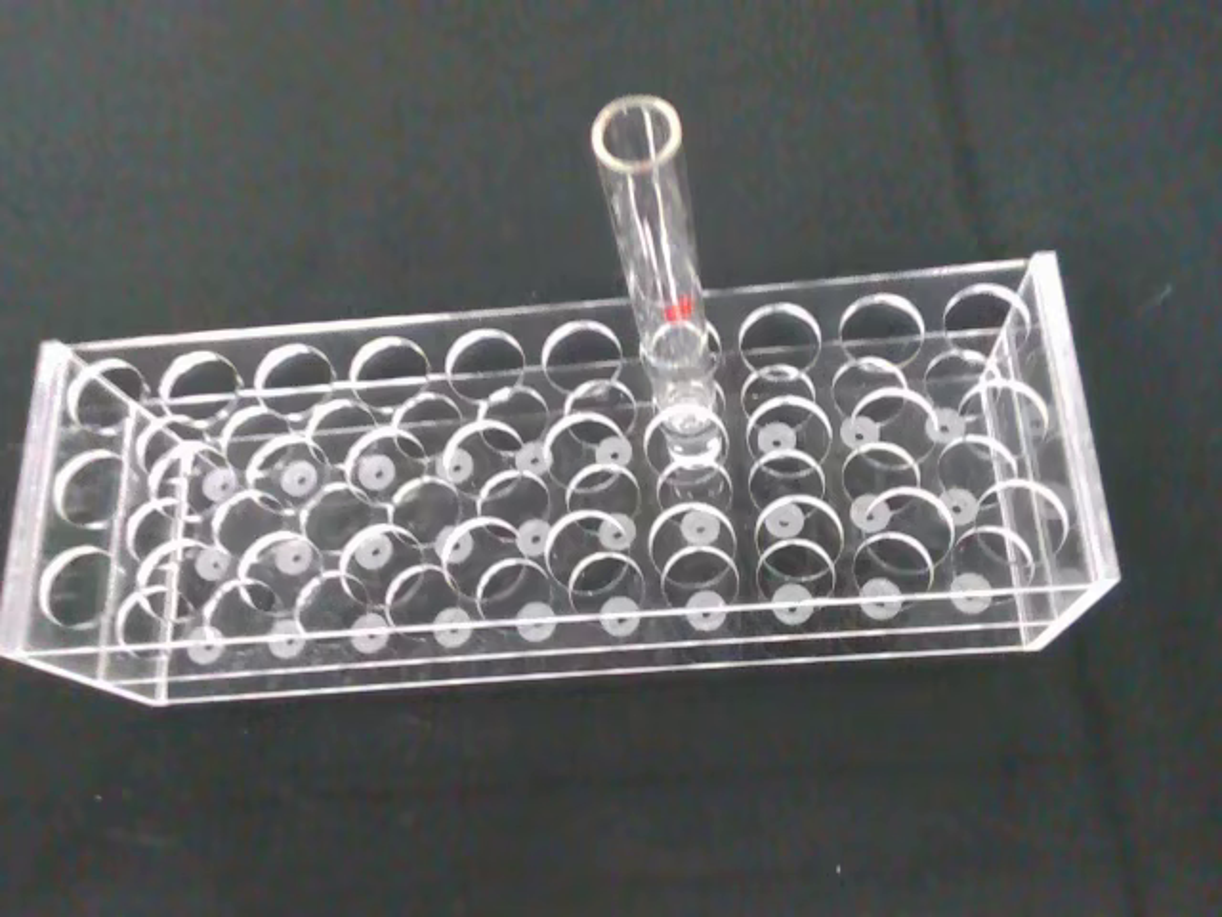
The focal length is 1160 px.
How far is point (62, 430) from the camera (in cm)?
29.0
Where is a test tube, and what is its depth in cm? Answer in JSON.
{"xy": [638, 132], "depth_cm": 21.1}
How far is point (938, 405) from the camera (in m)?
0.324
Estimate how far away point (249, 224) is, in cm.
38.9
